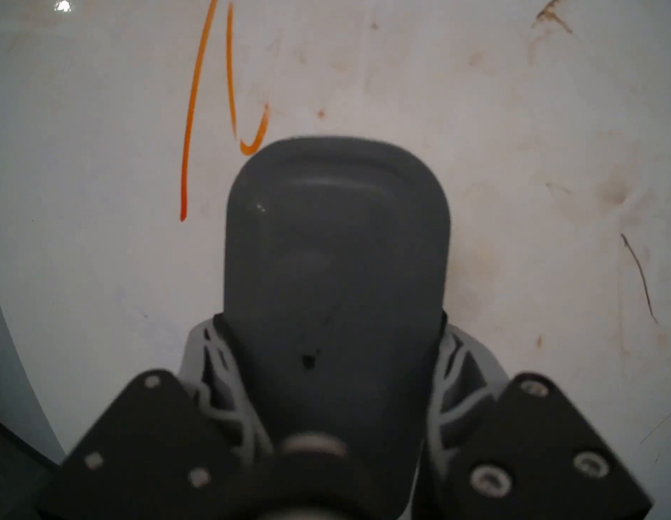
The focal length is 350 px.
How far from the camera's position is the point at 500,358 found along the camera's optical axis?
11.8 cm

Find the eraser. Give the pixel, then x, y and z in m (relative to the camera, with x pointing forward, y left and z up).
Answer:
[335,248], at (0.082, 0.000, 0.003)

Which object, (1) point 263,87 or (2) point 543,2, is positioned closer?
(2) point 543,2

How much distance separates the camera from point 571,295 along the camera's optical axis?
0.10 meters

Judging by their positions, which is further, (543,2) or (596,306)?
(596,306)

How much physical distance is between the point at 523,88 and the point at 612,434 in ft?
0.45

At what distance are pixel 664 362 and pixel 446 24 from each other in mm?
137

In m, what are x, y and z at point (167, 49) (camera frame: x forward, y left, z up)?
(0.100, 0.055, 0.068)

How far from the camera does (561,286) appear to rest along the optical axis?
0.10 meters

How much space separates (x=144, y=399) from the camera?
0.07 metres

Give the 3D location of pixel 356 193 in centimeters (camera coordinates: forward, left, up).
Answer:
(7.8, -0.5, 1.5)

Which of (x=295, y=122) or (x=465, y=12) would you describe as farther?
(x=295, y=122)

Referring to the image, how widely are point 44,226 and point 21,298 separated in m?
0.06

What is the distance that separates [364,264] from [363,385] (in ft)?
0.12

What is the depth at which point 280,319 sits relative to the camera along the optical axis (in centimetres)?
9.2

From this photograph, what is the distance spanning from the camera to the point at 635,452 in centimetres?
12.2

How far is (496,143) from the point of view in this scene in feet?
0.30

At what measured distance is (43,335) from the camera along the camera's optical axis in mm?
177
